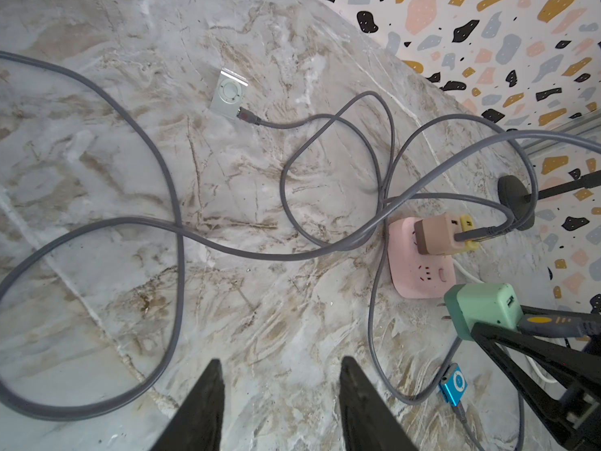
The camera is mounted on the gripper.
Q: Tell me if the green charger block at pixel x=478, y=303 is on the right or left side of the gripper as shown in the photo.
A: Right
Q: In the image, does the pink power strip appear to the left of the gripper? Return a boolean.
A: False
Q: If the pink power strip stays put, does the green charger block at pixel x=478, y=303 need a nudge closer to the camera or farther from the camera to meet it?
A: Farther
